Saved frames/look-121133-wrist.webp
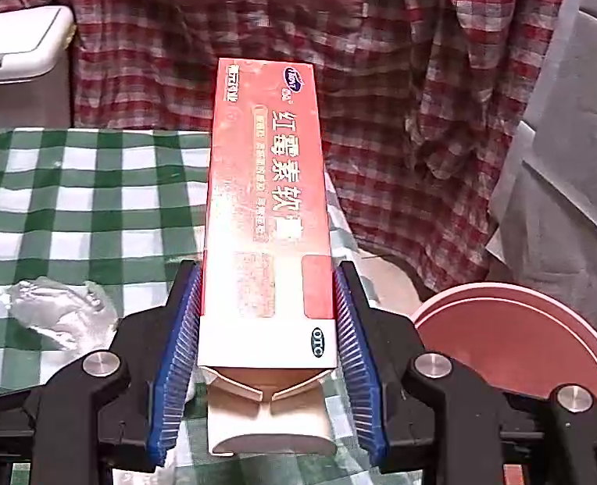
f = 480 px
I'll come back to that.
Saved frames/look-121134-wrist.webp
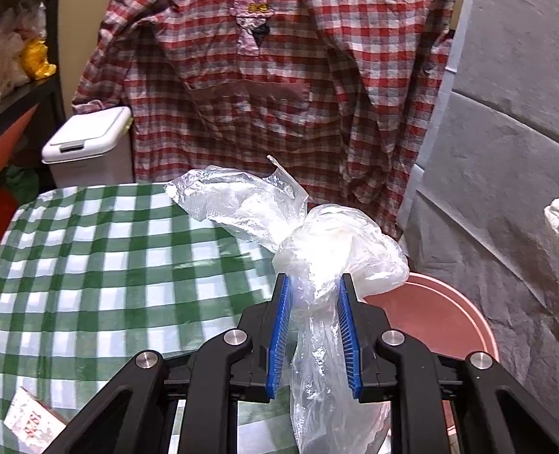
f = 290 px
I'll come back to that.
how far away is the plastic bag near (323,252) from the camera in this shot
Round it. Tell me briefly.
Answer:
0.12 meters or so.
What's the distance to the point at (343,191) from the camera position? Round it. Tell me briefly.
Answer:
That's 0.64 meters.
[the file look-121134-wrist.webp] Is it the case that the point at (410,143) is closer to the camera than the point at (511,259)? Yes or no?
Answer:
No
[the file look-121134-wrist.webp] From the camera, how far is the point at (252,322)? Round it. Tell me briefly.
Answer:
Maybe 0.09 meters.
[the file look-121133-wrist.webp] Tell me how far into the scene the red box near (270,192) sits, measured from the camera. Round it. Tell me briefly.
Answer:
Estimated at 0.13 meters.
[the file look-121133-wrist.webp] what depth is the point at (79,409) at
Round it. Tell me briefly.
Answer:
Its depth is about 0.07 meters.
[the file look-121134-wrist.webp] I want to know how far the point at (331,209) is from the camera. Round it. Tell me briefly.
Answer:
The camera is 0.14 meters from the point at (331,209).
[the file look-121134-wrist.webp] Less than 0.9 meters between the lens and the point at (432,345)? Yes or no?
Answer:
Yes
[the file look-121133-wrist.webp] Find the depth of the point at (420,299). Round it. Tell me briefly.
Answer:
It's roughly 0.80 meters from the lens.
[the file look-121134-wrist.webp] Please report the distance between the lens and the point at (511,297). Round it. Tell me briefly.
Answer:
That's 0.31 meters.
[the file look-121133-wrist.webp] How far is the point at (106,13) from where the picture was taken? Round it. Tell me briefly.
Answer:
Roughly 0.67 meters from the viewpoint.
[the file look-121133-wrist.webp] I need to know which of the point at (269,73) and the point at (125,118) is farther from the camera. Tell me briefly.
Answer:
Looks like the point at (125,118).
